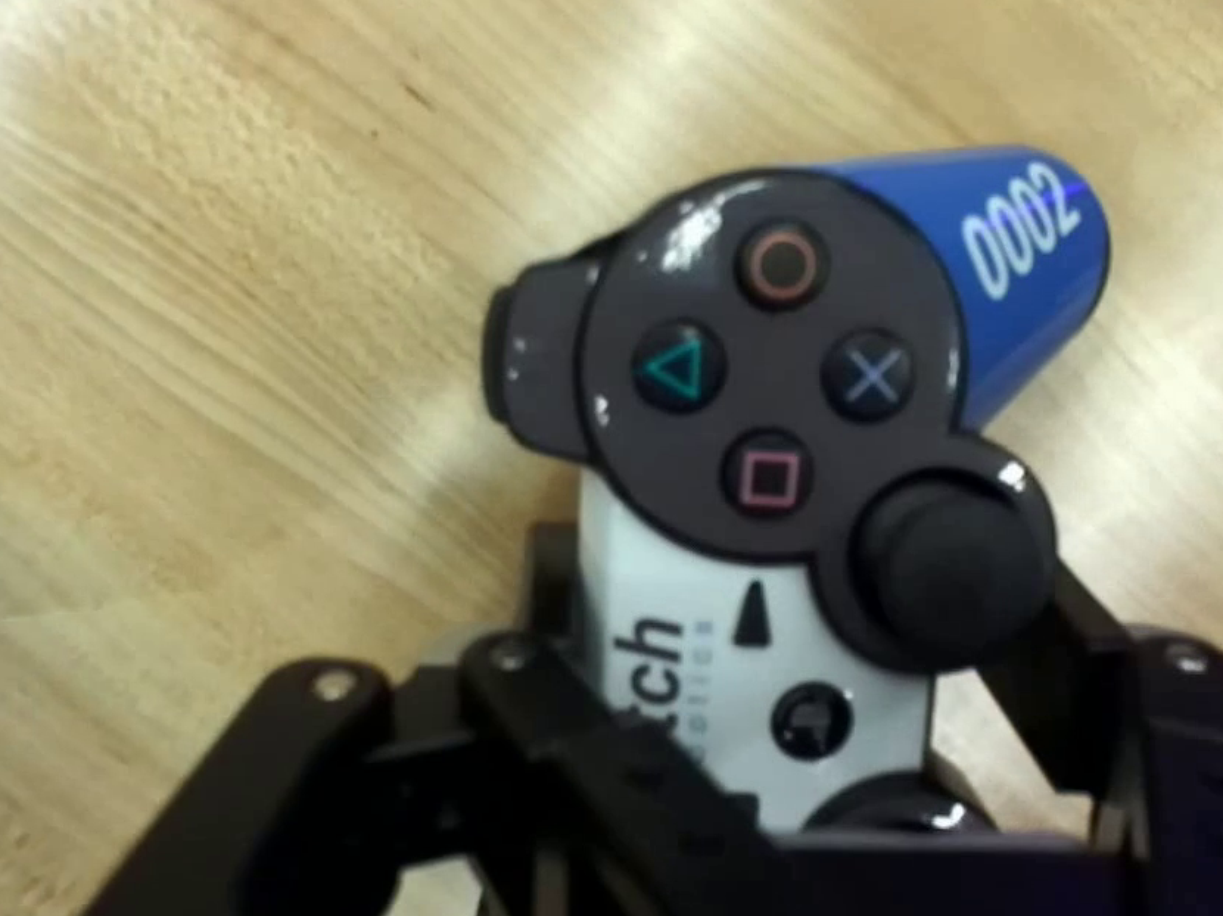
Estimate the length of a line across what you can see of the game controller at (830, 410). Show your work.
Real size ≈ 7.1 cm
Edge pixels: (749, 172), (931, 705)
Size in pixels = sqrt((931 - 749)^2 + (705 - 172)^2) = 563 px
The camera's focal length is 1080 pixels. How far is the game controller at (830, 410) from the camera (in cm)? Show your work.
Depth = focal length * real size / size in pixels = 1080 * 7.1 / 563 = 13.6 cm
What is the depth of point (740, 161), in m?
0.20
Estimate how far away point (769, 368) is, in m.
0.13
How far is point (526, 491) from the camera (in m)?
0.20
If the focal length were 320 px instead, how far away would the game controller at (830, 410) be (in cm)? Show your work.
Depth = focal length * real size / size in pixels = 320 * 7.1 / 563 = 4.0 cm
